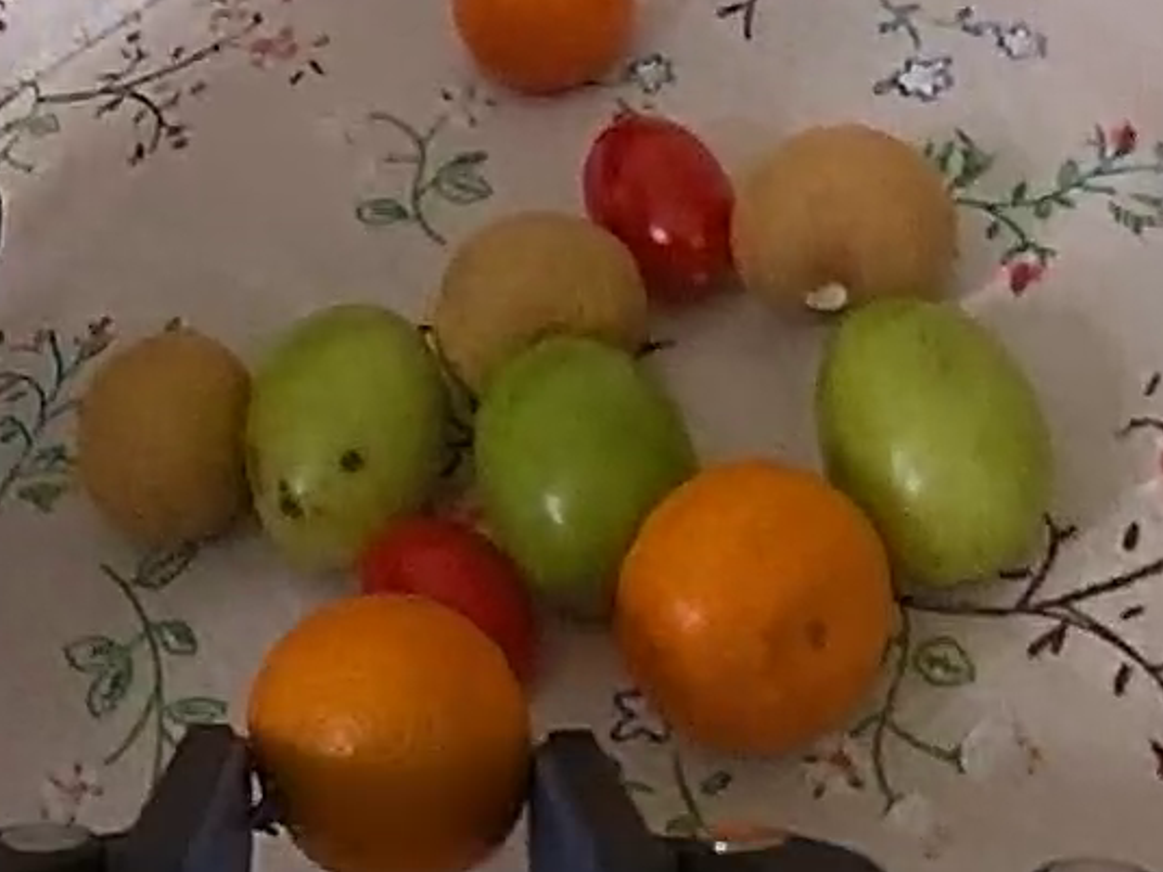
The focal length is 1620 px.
If the green fruit located at (938,441) should be pushed away from the orange located at (756,588), do the fingers go on its right or left side in the camera image?
[A] left
[B] right
-> [A] left
If the green fruit located at (938,441) were slid straight up to the top edge of the photo, would it still be in the left half?
[A] yes
[B] no
-> [B] no
